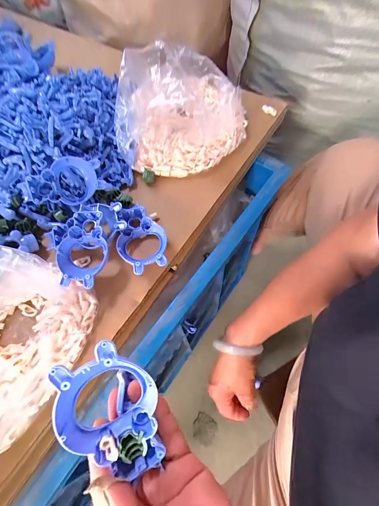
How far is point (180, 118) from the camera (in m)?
0.330
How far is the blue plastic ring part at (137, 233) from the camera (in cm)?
33.3
